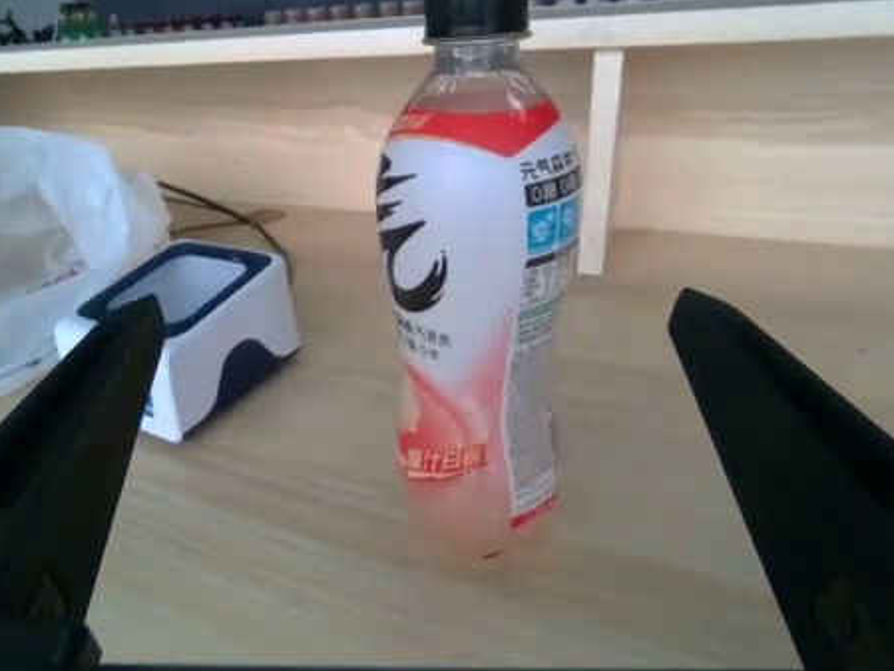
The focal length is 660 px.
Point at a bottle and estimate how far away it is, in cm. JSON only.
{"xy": [480, 164], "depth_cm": 18.9}
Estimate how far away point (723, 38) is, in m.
0.41
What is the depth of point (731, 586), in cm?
25.6
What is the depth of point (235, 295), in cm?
38.0
